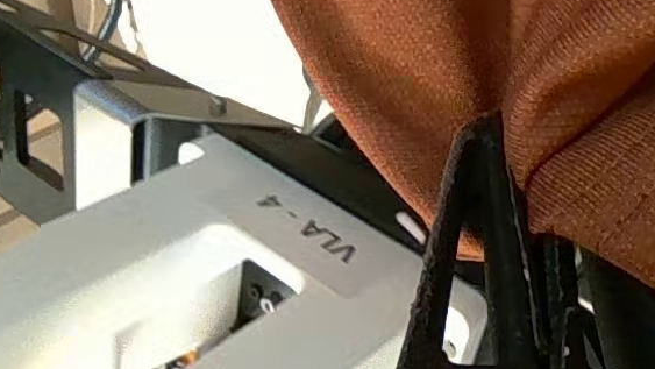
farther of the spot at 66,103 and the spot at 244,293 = spot at 66,103
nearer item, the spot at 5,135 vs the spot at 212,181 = spot at 212,181
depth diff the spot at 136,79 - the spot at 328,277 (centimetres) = 12.7
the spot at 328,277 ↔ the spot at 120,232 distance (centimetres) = 9.7
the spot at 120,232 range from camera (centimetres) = 36.1
